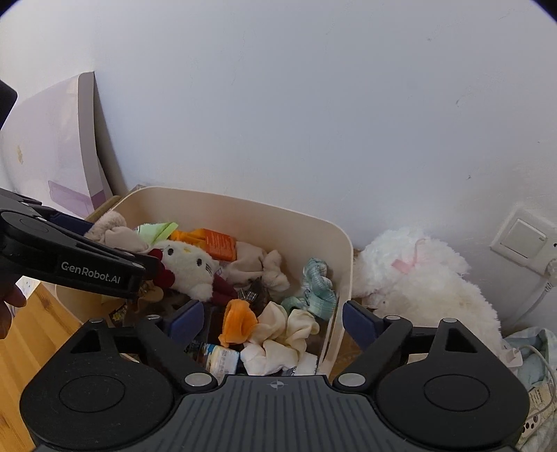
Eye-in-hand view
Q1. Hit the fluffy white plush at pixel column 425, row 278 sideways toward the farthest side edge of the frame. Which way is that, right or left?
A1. left

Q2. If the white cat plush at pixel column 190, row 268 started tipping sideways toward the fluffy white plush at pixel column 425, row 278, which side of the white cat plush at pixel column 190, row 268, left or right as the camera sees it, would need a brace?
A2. right

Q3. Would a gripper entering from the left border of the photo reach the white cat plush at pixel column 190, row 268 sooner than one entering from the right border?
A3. yes

